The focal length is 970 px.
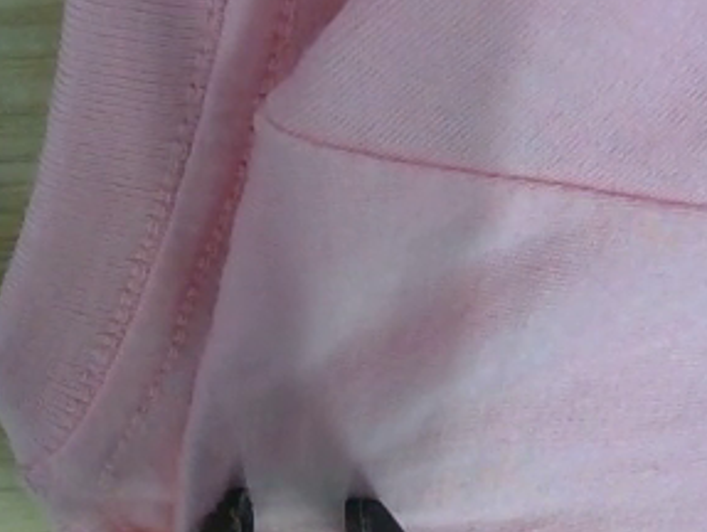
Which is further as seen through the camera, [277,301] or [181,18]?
[277,301]

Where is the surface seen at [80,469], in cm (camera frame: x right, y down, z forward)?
(-3.9, 2.9, 13.4)

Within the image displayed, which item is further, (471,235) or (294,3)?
(471,235)

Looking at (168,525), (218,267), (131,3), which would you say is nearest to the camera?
(131,3)

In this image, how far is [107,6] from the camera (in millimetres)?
99

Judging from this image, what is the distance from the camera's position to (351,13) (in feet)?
0.341

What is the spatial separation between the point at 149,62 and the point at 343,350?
0.047 metres

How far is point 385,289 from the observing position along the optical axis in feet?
0.413

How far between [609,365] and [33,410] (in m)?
0.081

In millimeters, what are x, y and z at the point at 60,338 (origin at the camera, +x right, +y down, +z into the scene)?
(-37, 9, 121)

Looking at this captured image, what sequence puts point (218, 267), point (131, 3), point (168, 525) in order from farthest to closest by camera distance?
1. point (168, 525)
2. point (218, 267)
3. point (131, 3)

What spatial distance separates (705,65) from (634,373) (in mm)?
47

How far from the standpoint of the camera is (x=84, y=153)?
10.8 centimetres

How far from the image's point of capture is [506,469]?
14.8 centimetres

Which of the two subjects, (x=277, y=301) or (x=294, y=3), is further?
(x=277, y=301)

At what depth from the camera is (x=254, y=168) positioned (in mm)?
113

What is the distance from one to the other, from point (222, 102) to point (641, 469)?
0.296 feet

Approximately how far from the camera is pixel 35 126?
0.106 meters

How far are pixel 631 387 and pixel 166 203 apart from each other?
73 mm

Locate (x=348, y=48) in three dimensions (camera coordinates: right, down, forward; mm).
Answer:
(-1, -23, 106)

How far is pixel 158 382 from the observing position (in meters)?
0.127

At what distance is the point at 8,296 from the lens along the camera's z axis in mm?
118
